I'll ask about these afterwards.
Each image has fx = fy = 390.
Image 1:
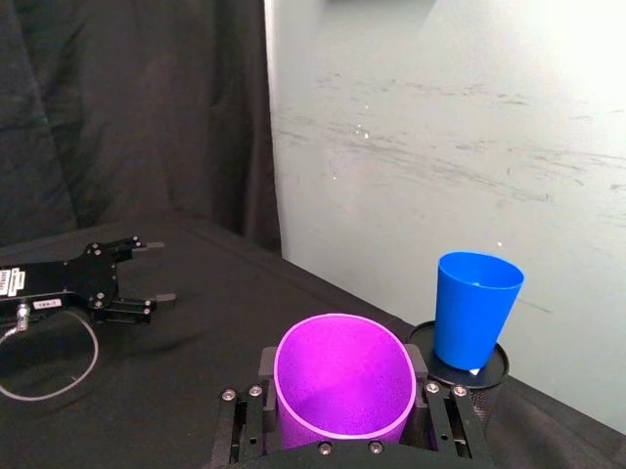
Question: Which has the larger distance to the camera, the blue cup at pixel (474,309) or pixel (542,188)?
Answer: Pixel (542,188).

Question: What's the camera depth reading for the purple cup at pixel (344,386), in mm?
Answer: Approx. 168 millimeters.

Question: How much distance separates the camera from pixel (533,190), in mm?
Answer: Approx. 611 millimeters.

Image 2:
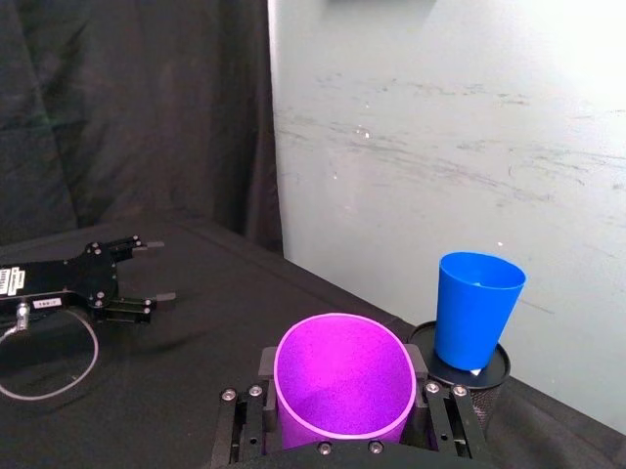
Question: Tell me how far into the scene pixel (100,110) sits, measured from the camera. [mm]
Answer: Approx. 731 millimeters.

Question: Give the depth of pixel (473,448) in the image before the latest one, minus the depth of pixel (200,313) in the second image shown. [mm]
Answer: -407 millimeters.

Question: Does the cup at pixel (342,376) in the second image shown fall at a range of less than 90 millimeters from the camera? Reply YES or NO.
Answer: NO.

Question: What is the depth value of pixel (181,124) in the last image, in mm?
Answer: Approx. 839 millimeters.

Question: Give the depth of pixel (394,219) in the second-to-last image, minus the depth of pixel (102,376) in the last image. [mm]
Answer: 420 millimeters.

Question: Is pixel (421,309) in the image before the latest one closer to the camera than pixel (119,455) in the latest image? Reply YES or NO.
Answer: NO.

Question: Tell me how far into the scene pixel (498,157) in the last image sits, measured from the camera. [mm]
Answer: Approx. 636 millimeters.

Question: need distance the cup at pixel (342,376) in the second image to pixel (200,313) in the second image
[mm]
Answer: Approx. 396 millimeters.

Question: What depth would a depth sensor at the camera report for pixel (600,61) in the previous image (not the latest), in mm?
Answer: Approx. 509 millimeters.

